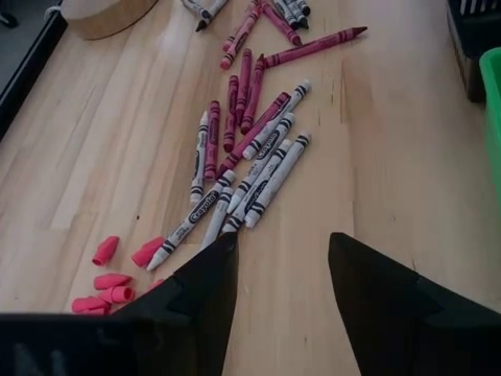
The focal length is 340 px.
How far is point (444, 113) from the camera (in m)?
0.229
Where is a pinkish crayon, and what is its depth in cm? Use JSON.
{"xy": [348, 34], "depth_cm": 29.1}
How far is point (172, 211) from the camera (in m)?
0.257
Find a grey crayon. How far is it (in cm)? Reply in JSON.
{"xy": [234, 224], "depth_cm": 22.9}
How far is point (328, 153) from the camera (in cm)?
24.1
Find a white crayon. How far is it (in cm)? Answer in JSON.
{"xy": [266, 194], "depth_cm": 23.1}
